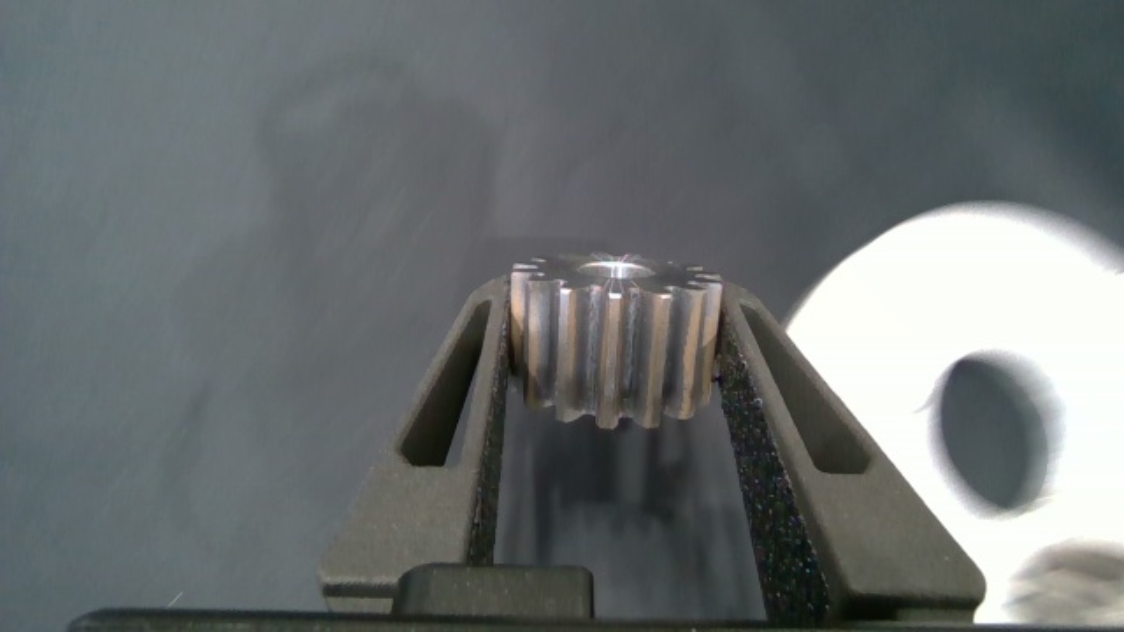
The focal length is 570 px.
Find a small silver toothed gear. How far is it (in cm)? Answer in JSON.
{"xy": [615, 315], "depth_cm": 10.1}
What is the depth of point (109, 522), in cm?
14.5
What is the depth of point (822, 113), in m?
0.187
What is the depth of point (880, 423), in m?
0.165
